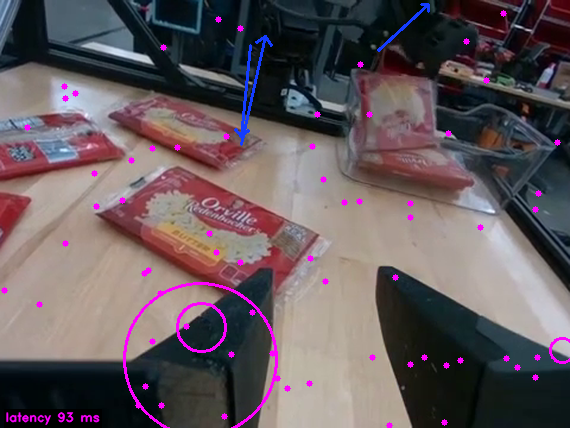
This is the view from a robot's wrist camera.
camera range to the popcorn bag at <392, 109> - 46.8 cm
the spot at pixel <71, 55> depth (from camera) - 58.2 cm
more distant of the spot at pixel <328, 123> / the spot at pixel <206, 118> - the spot at pixel <328, 123>
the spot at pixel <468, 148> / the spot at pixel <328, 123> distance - 21.8 cm
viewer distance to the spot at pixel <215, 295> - 28.0 cm
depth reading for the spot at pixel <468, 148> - 46.3 cm
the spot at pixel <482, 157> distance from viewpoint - 47.2 cm
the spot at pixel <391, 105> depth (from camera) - 46.8 cm
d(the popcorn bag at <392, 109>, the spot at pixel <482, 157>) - 12.7 cm
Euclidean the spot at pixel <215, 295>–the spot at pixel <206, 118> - 30.3 cm
